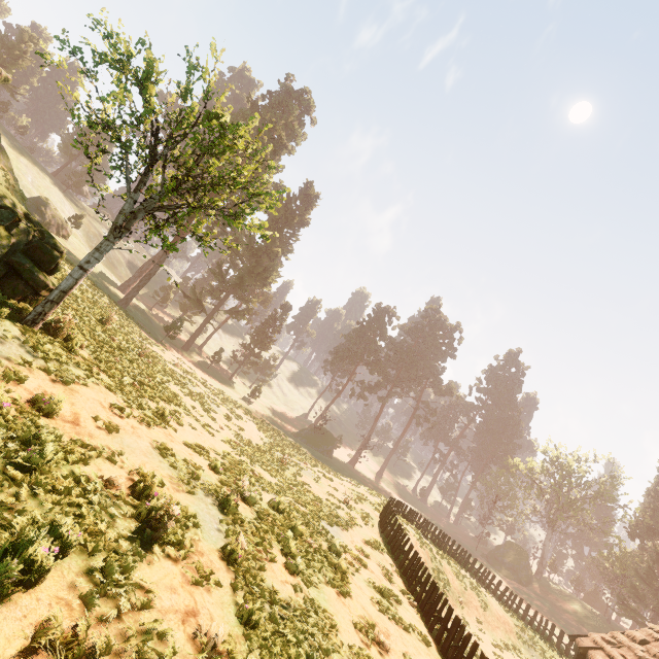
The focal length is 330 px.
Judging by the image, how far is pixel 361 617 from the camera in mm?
9062

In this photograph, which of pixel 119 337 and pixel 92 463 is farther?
pixel 119 337

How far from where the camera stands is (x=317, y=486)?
2150 centimetres

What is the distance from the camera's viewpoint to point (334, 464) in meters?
45.8

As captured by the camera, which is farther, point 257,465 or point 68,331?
point 257,465

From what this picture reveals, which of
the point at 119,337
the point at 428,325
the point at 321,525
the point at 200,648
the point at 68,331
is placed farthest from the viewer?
the point at 428,325

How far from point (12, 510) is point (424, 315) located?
6830 cm

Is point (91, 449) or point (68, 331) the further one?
point (68, 331)

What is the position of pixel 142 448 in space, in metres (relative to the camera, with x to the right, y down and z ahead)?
(-5.12, 3.26, 9.03)

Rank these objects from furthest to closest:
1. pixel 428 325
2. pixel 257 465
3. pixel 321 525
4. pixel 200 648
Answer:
pixel 428 325
pixel 257 465
pixel 321 525
pixel 200 648

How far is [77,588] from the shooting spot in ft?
13.7

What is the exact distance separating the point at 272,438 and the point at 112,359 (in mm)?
19097

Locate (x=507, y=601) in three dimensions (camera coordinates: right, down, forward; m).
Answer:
(14.82, 22.73, 27.50)

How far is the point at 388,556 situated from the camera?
16422 mm

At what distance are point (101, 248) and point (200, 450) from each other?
7699 mm

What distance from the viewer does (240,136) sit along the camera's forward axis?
10609 mm

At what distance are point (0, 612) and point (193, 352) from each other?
50301 mm

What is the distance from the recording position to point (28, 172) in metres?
46.6

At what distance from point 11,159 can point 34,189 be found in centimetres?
439

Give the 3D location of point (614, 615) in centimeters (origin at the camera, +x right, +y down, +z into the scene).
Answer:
(6675, 6699, 7725)

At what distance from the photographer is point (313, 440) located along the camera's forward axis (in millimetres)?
49219

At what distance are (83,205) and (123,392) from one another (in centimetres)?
7764

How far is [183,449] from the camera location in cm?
1120
